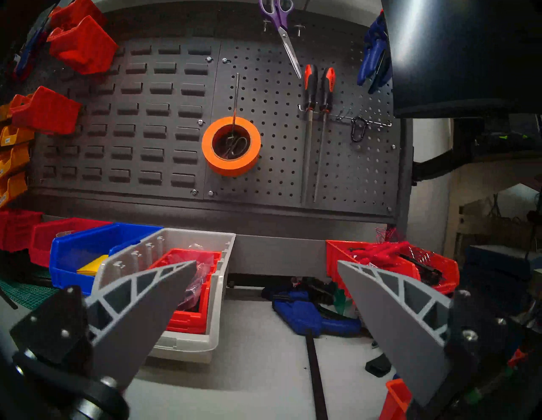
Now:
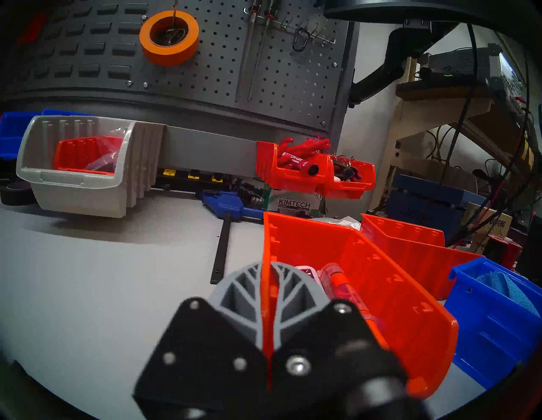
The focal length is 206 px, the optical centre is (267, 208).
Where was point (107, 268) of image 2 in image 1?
out of view
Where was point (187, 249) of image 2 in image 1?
[282, 396]
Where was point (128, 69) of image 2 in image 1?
[192, 178]
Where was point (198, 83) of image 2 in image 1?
[261, 187]
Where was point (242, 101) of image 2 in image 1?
[307, 200]
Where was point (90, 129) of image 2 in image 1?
[161, 246]
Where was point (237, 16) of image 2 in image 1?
[293, 114]
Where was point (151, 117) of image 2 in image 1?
[218, 224]
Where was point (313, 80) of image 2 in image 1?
[374, 167]
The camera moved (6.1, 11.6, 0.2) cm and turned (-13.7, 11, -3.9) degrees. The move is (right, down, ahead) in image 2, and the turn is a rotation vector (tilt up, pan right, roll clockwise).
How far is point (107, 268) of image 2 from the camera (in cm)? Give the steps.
Same point in image 1: out of view, so can't triangulate
Depth by eye ≈ 18.7 cm
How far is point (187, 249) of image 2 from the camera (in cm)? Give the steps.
Same point in image 1: (282, 396)
Lens distortion: too large to triangulate
Depth by eye ≈ 25.8 cm
